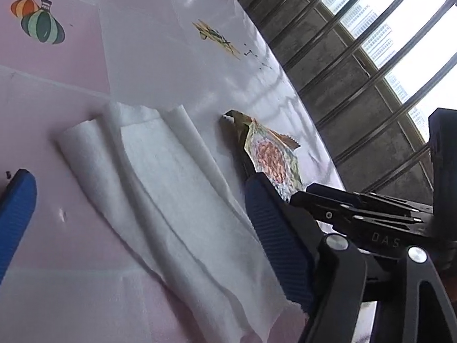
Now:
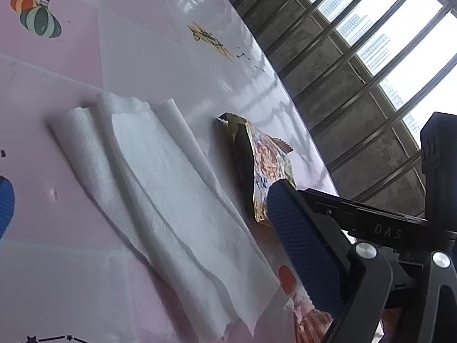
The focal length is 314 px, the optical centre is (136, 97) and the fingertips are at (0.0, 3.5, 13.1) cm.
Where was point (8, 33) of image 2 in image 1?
[9, 41]
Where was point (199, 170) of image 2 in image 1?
[211, 179]
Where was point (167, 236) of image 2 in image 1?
[180, 251]
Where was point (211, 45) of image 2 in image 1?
[217, 43]
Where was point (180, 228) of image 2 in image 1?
[193, 241]
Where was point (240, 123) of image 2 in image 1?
[247, 123]
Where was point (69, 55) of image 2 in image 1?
[73, 61]
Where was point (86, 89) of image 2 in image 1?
[92, 98]
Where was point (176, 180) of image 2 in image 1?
[187, 190]
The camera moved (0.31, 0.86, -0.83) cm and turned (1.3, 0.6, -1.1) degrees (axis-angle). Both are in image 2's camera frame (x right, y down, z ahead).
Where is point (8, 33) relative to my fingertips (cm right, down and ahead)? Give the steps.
Same point in image 1: (9, 41)
Lens distortion: large, but it has little effect on this depth
Without the rotation = (9, 41) rotated by (-1.3, -0.6, 1.1) degrees = (7, 46)
Parallax in y = 46 - 33 = 13 px
Pixels from centre = 46 - 97 = -51 px
Depth = (focal length · move down - pixels from centre · move ahead) / parallax = (314 · 0.86 - (-51) · (-0.83)) / 13 = (270.04 - 42.33) / 13 = 227.71 / 13 = 17.5 cm
Right of the camera ≈ -7.7 cm
Down from the camera ≈ -3.8 cm
From the fingertips = (right, down, depth) - fingertips = (-7.7, -3.8, 17.5) - (0.0, 3.5, 13.1) = (-7.7, -7.3, 4.4) cm
Would the fingertips close on that exact spot? no
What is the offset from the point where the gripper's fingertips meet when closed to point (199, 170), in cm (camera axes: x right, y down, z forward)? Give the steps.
Same point in image 1: (211, 179)
Lens distortion: small
Without the rotation = (211, 179) rotated by (-1.3, -0.6, 1.1) degrees = (206, 188)
Parallax in y = 188 - 170 = 18 px
Pixels from centre = 188 - 97 = 91 px
Depth = (focal length · move down - pixels from centre · move ahead) / parallax = (314 · 0.86 - 91 · (-0.83)) / 18 = (270.04 - (-75.53)) / 18 = 345.57 / 18 = 19.2 cm
Right of the camera ≈ 4.0 cm
Down from the camera ≈ 4.6 cm
From the fingertips = (right, down, depth) - fingertips = (4.0, 4.6, 19.2) - (0.0, 3.5, 13.1) = (4.0, 1.1, 6.1) cm
Would the fingertips close on that exact spot? no
